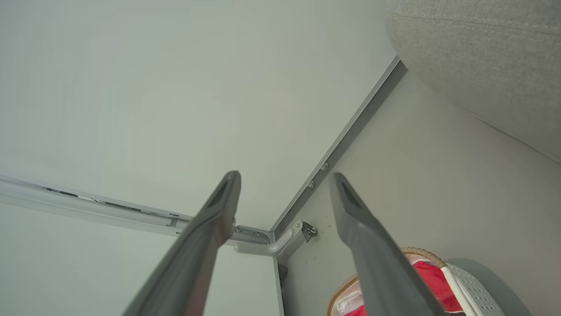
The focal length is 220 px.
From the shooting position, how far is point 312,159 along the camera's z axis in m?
0.80

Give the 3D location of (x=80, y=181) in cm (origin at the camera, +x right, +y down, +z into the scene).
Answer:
(-65.7, 7.7, 69.8)

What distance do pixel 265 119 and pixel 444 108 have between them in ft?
1.53

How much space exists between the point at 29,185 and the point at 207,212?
955 millimetres

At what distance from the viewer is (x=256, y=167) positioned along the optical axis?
0.78 m

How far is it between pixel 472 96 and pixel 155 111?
2.232ft

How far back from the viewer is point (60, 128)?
0.59m

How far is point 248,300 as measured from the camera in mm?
701

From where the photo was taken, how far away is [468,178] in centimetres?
44.2

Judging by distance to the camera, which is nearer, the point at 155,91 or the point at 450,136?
the point at 450,136

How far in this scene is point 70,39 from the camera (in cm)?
47.7

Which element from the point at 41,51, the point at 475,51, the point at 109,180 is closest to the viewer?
the point at 475,51

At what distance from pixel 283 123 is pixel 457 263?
532 millimetres

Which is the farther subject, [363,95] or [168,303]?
[363,95]

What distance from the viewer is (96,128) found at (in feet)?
1.99

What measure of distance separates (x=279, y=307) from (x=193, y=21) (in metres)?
0.87

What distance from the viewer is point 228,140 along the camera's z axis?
70.8 cm

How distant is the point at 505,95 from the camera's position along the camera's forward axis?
0.20 m

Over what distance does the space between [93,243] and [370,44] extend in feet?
3.13

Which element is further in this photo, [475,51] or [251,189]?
[251,189]

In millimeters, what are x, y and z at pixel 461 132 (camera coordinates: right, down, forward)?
(396, -56, 483)

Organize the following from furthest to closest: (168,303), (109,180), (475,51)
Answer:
(109,180), (475,51), (168,303)

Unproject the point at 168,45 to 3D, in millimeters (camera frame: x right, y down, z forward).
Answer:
(-274, -273, 529)
